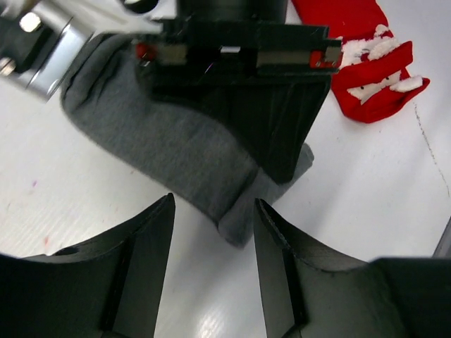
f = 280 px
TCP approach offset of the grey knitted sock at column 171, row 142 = 72 mm
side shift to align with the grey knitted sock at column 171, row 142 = left by 36 mm
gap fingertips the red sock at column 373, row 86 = 196 mm
